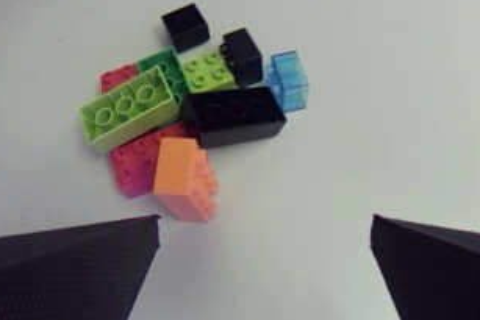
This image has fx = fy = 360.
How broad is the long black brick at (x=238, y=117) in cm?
3.5 cm
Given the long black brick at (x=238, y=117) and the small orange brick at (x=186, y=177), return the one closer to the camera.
The small orange brick
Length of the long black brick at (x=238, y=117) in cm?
6.2 cm
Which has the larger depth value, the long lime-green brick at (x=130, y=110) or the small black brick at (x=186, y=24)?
The small black brick
